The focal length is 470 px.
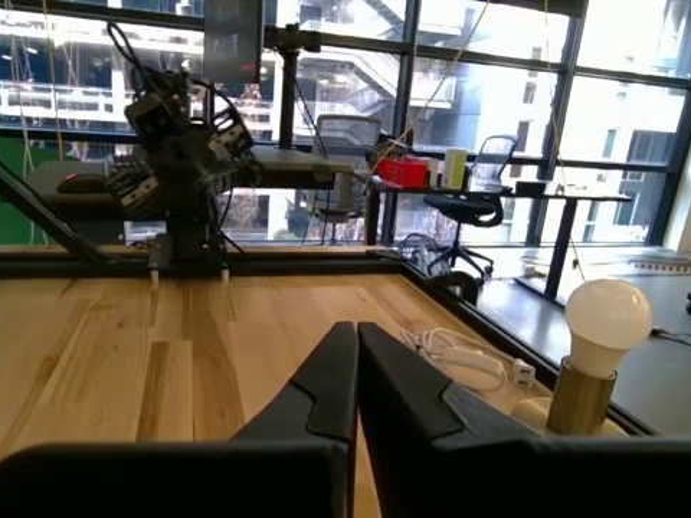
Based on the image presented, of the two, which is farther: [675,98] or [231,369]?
[675,98]

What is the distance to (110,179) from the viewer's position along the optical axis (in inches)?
21.34

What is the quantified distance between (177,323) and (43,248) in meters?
0.36

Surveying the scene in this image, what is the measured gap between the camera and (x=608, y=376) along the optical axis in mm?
373

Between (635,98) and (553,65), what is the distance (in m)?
1.03

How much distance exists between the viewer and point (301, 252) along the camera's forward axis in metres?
0.87

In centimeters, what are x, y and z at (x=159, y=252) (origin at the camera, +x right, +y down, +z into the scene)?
(-30.8, -1.1, 75.3)

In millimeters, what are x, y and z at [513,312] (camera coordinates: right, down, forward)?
(1100, 357, 3151)

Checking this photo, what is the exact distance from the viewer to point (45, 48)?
3.11 m

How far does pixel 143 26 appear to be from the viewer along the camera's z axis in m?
3.24

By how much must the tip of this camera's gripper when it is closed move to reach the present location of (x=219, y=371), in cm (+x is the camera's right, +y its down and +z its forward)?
(-13.4, 9.8, 36.5)

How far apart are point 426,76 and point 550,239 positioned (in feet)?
6.13

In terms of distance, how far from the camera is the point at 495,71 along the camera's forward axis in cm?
425.8

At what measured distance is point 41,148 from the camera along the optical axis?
9.896ft

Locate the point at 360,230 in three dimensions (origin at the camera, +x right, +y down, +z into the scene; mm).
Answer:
(105, -206, 3463)

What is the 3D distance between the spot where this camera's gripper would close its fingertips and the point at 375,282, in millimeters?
686

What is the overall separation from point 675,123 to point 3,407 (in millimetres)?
6081

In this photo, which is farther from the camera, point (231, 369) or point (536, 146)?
point (536, 146)

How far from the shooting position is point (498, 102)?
4.35 m

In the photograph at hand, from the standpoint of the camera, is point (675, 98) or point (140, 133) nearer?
point (140, 133)

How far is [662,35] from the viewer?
15.229 ft

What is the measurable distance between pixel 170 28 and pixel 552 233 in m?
3.66

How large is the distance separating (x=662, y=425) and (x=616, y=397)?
0.21 metres

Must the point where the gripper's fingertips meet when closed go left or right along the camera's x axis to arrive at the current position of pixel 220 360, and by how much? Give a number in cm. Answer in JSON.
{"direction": "left", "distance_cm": 13.9}

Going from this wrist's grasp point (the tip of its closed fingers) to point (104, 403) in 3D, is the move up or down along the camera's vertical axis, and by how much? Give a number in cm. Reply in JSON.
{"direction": "down", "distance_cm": 11.1}

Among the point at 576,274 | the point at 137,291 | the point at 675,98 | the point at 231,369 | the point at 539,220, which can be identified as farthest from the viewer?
the point at 675,98

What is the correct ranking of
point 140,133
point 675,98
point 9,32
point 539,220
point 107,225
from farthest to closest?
point 675,98 → point 539,220 → point 9,32 → point 107,225 → point 140,133
